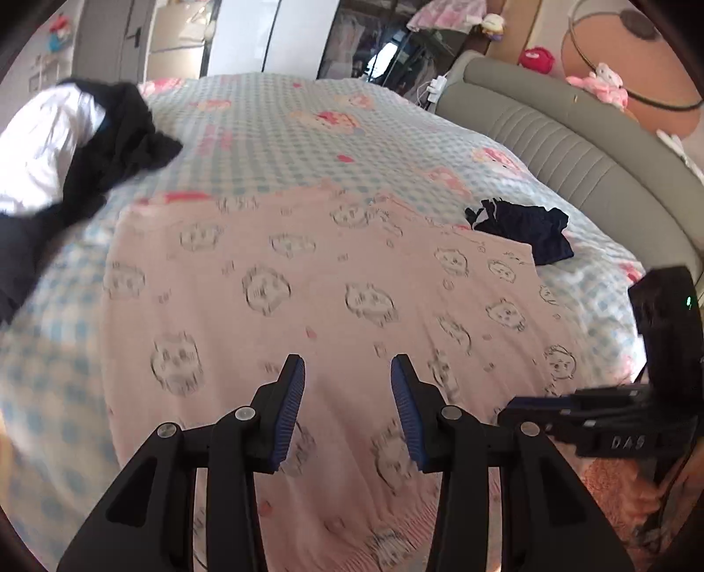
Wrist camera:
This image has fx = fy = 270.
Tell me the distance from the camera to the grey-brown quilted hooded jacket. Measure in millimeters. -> can't see any grey-brown quilted hooded jacket
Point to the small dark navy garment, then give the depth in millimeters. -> (524, 229), 401 millimeters
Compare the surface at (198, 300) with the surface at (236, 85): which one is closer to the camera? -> surface at (198, 300)
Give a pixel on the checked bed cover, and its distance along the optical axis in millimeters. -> (273, 118), 551 millimeters
